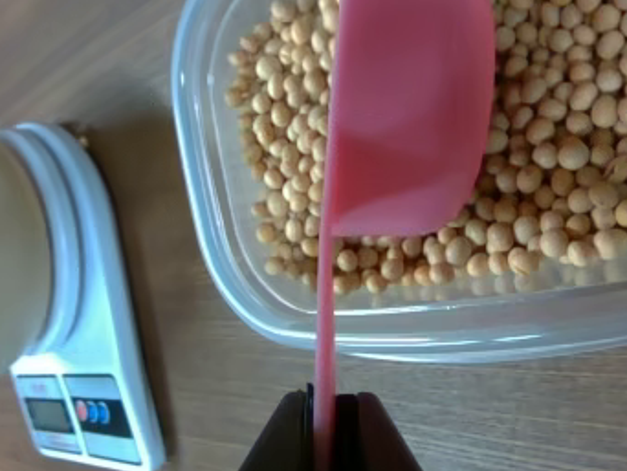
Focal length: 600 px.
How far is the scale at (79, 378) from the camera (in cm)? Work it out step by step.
Physical size ≈ 21.3 cm
Opposite edges: (25, 123), (99, 465)
Apparent size = √((99 - 25)² + (465 - 123)²) = 350 px
Depth = focal length × physical size / apparent size = 600 × 21.3 / 350 = 36.5 cm
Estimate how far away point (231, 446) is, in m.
0.301
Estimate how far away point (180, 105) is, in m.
0.183
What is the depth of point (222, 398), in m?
0.302
